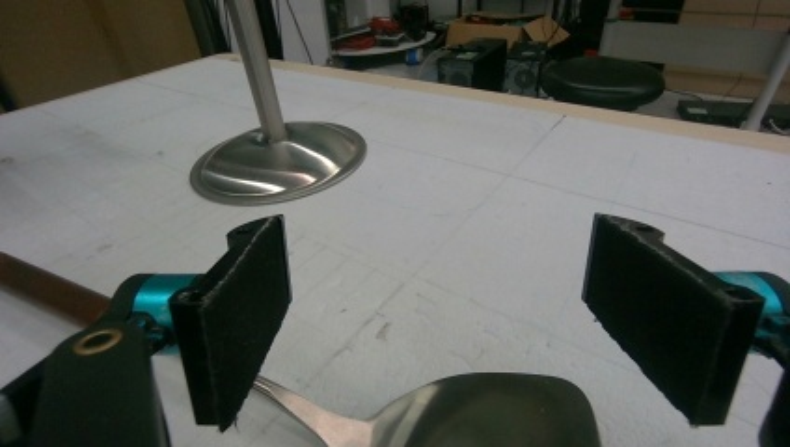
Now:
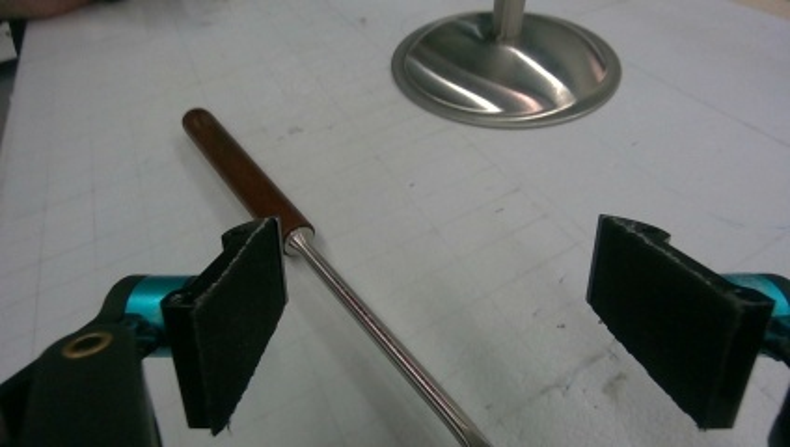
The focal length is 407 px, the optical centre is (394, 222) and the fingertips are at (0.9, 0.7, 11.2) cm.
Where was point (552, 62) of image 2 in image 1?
[318, 145]
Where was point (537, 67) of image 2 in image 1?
[308, 151]
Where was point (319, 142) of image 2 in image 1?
[130, 250]
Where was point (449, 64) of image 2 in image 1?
[239, 166]
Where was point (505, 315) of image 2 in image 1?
[302, 318]
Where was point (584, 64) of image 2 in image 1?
[340, 142]
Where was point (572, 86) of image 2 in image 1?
[335, 158]
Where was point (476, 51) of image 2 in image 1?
[259, 152]
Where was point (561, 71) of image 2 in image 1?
[325, 150]
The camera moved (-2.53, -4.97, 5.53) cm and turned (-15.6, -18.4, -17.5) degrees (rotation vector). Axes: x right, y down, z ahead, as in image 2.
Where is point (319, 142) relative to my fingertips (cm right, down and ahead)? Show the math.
Same point in image 1: (130, 250)
Lens distortion: small
Without the rotation = (130, 250) rotated by (15.6, 18.4, 17.5) degrees = (300, 87)
Parallax in y = 87 − 142 = -55 px
Pixels from centre = 87 − 222 = -135 px
Depth = (focal length × move down − pixels from centre × move ahead) / parallax = (407 × (-4.97) − (-135) × 5.53) / (-55) = (-2022.79 − (-746.55)) / (-55) = -1276.24 / (-55) = 23.2 cm
Right of the camera = (x − centre x) × depth / focal length = (319 − 394) × 23.2 / 407 = -4.3 cm
Down from the camera = (y − centre y) × depth / focal length = (142 − 222) × 23.2 / 407 = -4.6 cm
Offset = (right, down, depth) − fingertips = (-4.3, -4.6, 23.2) − (0.9, 0.7, 11.2) = (-5.2, -5.3, 12.0) cm
Between the fingers? no
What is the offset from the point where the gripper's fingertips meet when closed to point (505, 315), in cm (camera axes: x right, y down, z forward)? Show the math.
Same point in image 1: (302, 318)
Lens distortion: small
Without the rotation = (302, 318) rotated by (15.6, 18.4, 17.5) degrees = (427, 194)
Parallax in y = 194 − 315 = -121 px
Pixels from centre = 194 − 222 = -28 px
Depth = (focal length × move down − pixels from centre × move ahead) / parallax = (407 × (-4.97) − (-28) × 5.53) / (-121) = (-2022.79 − (-154.84)) / (-121) = -1867.95 / (-121) = 15.4 cm
Right of the camera = (x − centre x) × depth / focal length = (505 − 394) × 15.4 / 407 = 4.2 cm
Down from the camera = (y − centre y) × depth / focal length = (315 − 222) × 15.4 / 407 = 3.5 cm
Offset = (right, down, depth) − fingertips = (4.2, 3.5, 15.4) − (0.9, 0.7, 11.2) = (3.3, 2.8, 4.2) cm
Between the fingers? no
